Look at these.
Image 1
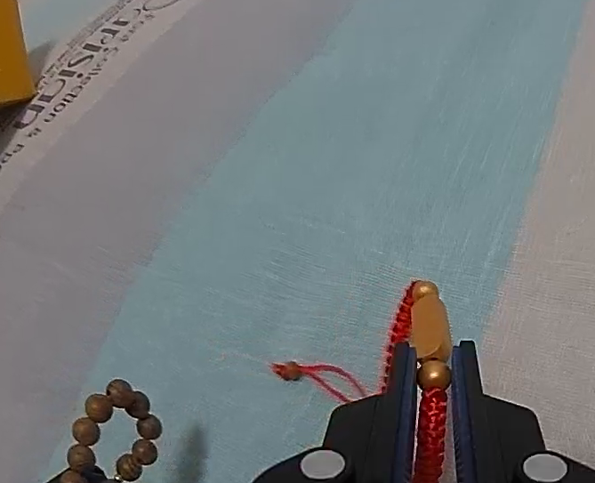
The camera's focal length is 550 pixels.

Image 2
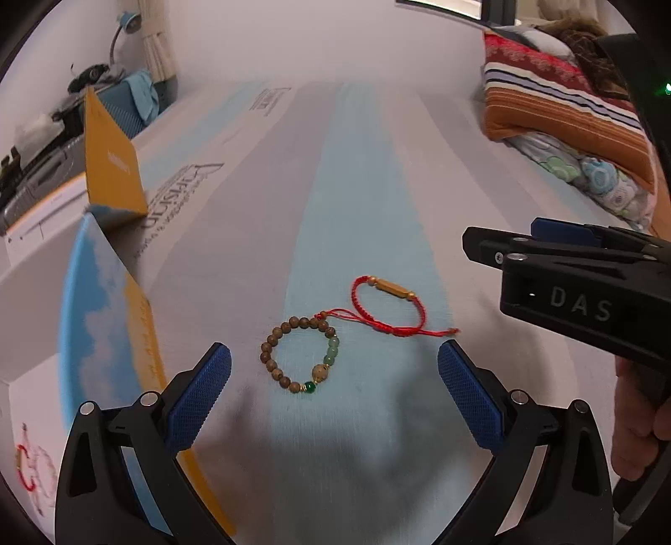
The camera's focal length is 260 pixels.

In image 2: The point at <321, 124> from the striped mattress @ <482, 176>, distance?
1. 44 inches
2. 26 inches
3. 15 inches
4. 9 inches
3
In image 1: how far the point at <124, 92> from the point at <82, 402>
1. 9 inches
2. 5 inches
1
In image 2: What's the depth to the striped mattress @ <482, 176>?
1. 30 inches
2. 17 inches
2
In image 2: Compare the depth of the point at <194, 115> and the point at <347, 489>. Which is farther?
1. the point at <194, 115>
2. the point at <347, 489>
1
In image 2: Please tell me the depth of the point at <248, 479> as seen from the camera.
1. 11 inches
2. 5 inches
2
